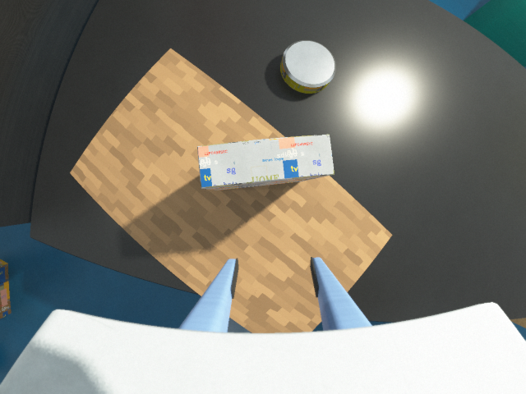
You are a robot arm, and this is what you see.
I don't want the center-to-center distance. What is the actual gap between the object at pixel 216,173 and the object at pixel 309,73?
10 cm

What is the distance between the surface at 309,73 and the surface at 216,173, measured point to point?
24 cm

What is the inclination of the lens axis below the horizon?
86°

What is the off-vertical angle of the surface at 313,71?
90°

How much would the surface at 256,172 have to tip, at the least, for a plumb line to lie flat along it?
90°

